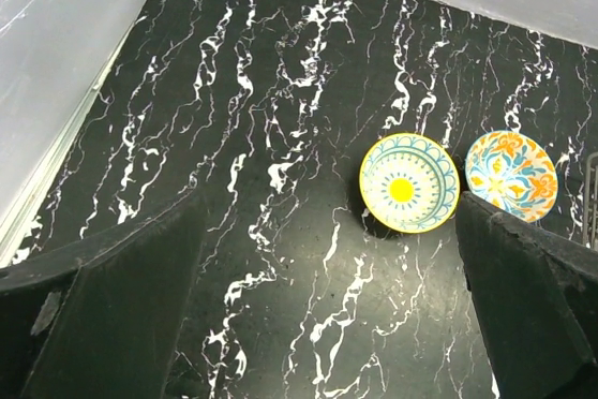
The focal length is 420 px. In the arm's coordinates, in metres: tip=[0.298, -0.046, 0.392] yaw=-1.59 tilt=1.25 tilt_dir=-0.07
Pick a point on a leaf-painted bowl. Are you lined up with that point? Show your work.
Leaf-painted bowl: at (408, 173)
Spot straight below the gripper: (287, 275)
Offset right in the picture ≈ 0.152 m
Offset up in the picture ≈ 0.128 m
Picture right, in the arm's axes = (cos(yaw), sin(yaw)) = (cos(-1.59), sin(-1.59)) = (-0.019, -1.000)
Picture up, in the arm's axes = (-sin(yaw), cos(yaw)) = (1.000, -0.019)
Move = offset right * picture right + offset up * picture up = 0.152 * (-0.019, -1.000) + 0.128 * (1.000, -0.019) = (0.125, -0.154) m
Goal = tip + move = (0.298, -0.046) + (0.125, -0.154) = (0.423, -0.200) m
Length of the move = sqrt(0.125^2 + (-0.154)^2) = 0.198 m
Lined up (within 0.02 m)? 0.198 >= 0.02, so no
